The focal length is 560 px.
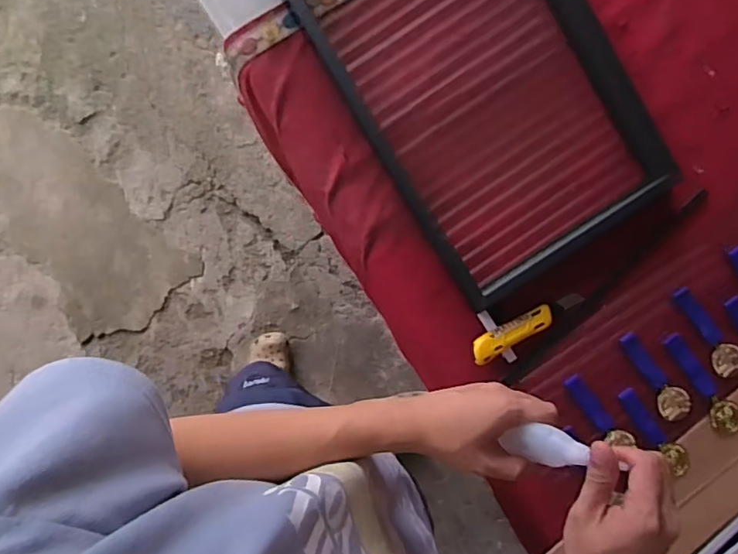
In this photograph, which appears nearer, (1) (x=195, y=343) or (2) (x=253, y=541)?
(2) (x=253, y=541)

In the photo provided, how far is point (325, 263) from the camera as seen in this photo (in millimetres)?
1488

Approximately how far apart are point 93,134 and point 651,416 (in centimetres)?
140.5

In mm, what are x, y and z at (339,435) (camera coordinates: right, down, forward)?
(-24, 130, 448)

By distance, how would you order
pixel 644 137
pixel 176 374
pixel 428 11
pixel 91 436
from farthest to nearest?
pixel 176 374
pixel 428 11
pixel 644 137
pixel 91 436

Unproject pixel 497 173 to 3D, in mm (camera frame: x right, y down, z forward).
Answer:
(189, -149, 841)

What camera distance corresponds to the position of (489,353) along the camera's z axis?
0.754 metres

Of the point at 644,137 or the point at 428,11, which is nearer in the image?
the point at 644,137

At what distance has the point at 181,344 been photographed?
1.461 m

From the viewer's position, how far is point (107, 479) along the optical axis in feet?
0.875

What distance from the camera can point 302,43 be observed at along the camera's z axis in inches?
30.07

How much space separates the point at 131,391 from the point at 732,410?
82.6cm

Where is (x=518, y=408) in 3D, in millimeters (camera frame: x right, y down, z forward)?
(126, 111, 459)

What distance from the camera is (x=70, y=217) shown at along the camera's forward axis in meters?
1.442

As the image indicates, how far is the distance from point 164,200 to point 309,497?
1271 millimetres

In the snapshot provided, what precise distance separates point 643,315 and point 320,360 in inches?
34.91

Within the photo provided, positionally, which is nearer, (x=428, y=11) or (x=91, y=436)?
(x=91, y=436)

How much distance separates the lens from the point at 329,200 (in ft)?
2.560

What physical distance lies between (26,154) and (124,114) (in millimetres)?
260

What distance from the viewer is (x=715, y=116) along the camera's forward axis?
2.644 ft

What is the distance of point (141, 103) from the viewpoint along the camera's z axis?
1.483 metres

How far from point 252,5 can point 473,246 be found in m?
0.427

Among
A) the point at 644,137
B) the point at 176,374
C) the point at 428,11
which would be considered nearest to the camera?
the point at 644,137
